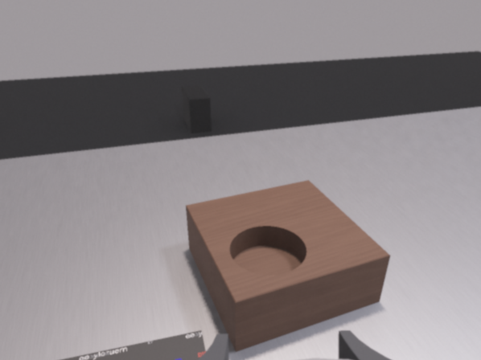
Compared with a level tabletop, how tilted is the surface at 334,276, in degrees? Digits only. 89
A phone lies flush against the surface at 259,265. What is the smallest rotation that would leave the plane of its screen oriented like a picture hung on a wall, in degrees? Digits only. 90
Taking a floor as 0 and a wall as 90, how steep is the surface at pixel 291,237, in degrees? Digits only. 89
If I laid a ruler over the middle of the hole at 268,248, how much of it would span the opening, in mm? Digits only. 46
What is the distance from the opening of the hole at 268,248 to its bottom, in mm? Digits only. 16
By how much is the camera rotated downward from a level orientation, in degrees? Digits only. 29
